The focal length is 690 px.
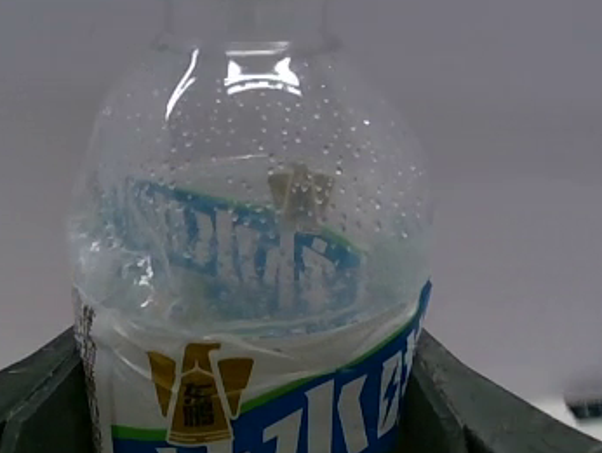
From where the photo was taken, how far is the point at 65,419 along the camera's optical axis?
0.325 ft

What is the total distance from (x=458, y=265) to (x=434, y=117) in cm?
16.6

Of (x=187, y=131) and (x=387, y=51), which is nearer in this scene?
(x=187, y=131)

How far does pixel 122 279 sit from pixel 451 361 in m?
0.05

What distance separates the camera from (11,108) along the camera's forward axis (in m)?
0.45

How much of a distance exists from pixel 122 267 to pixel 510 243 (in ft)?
1.96

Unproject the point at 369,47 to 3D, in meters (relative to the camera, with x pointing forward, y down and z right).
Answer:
(0.495, -0.128, 0.049)

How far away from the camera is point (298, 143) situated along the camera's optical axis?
9.6 cm

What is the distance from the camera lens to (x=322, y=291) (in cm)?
9.4

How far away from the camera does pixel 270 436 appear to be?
0.311ft

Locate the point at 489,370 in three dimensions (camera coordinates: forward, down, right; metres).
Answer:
(0.756, 0.159, 0.208)

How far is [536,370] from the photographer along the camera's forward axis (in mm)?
779

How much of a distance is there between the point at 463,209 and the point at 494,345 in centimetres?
20.0

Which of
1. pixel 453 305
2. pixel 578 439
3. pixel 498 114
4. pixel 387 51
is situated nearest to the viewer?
pixel 578 439

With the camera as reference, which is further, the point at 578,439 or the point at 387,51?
the point at 387,51

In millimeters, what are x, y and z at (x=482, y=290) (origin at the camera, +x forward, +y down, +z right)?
(676, 63, 179)

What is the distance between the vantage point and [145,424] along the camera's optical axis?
0.09 metres

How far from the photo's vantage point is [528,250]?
2.166ft

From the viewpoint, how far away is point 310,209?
0.09 m

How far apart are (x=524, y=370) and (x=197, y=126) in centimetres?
74.8

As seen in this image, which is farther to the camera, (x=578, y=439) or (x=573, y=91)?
(x=573, y=91)

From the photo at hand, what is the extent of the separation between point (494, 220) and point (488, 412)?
55.9 centimetres

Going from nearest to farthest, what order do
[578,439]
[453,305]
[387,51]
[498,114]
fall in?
[578,439]
[387,51]
[498,114]
[453,305]
